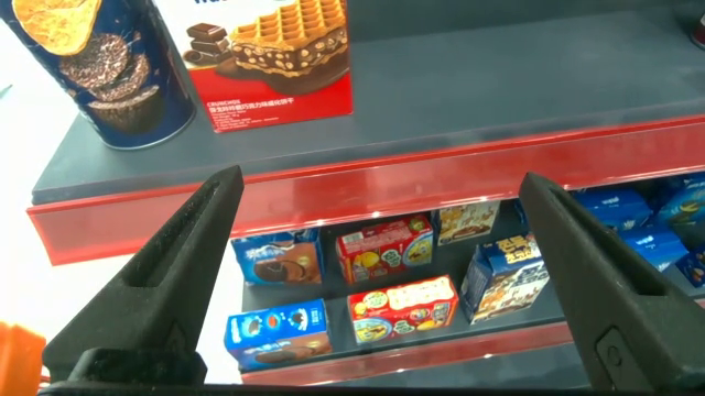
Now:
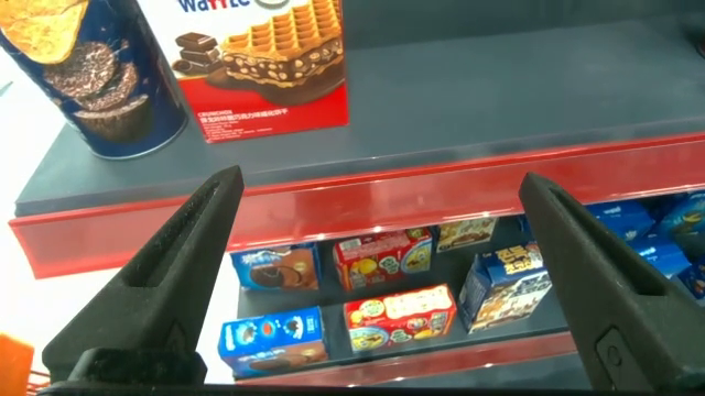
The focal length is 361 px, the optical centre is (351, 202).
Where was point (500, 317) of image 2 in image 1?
[502, 307]
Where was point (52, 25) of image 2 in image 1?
[69, 18]
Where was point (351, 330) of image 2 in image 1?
[355, 321]
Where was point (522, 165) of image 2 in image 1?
[519, 150]
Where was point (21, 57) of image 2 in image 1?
[38, 49]
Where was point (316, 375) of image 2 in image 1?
[319, 367]
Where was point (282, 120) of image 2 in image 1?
[288, 109]
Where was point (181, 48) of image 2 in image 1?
[192, 39]
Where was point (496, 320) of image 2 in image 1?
[497, 310]
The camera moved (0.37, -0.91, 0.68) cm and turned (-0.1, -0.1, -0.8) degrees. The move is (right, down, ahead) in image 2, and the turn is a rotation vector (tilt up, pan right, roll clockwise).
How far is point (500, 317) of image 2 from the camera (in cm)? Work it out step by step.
Match in image 1: (502, 307)
Lens distortion: small
Without the rotation = (502, 307) rotated by (0.1, 0.1, 0.8) degrees = (501, 308)
Disparity in y = 308 - 317 = -9 px, too small to triangulate
Estimated depth ≈ 47.0 cm
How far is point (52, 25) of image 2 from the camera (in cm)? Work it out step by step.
Match in image 1: (69, 18)
Lens distortion: small
Without the rotation = (69, 18) rotated by (0.1, 0.1, 0.8) degrees = (72, 14)
Disparity in x = 72 - 52 = 20 px
Pixels from centre = 72 - 351 = -279 px
Depth = (focal length × move right - pixels from centre × move ahead) / disparity = (361 × 0.37 - (-279) × 0.68) / 20 = (133.57 - (-189.72)) / 20 = 323.29 / 20 = 16.2 cm
